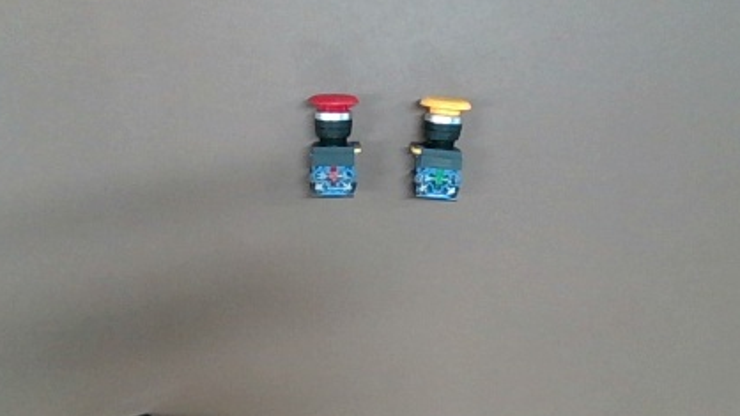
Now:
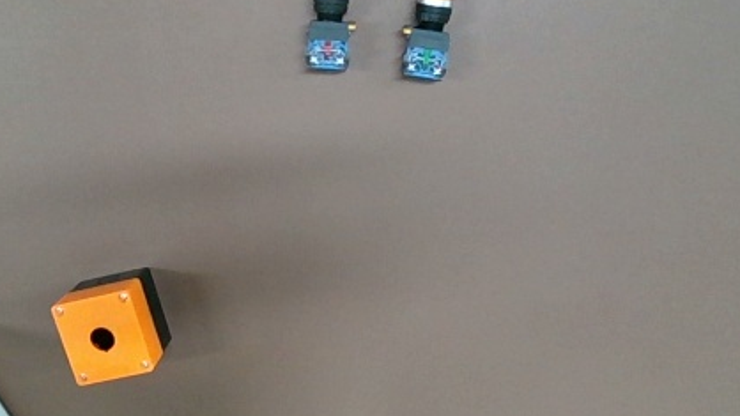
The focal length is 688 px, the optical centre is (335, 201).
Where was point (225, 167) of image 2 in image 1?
[228, 301]
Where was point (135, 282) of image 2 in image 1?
out of view
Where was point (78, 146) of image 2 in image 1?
[66, 289]
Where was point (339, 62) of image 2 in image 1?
[346, 188]
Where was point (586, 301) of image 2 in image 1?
[621, 414]
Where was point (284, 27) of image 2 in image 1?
[284, 150]
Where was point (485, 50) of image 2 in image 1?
[498, 162]
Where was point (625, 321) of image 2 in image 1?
out of view
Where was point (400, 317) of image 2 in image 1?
out of view
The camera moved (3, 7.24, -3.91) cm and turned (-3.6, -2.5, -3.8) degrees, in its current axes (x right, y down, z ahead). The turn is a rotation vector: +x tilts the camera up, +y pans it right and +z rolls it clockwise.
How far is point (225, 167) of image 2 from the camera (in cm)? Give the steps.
In image 1: (228, 301)
Lens distortion: small
Corrected for the turn = (228, 301) rotated by (3.6, 2.5, 3.8) degrees = (254, 251)
Shift in y = 251 - 167 = 84 px
Pixels from centre = 251 - 201 = 50 px
Depth = (focal length * move down - pixels from centre * move ahead) / shift = (688 * 7.24 - 50 * (-3.91)) / 84 = (4981.12 - (-195.5)) / 84 = 5176.62 / 84 = 61.6 cm
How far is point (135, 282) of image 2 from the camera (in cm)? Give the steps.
In image 1: out of view, so can't triangulate
Depth ≈ 60.2 cm
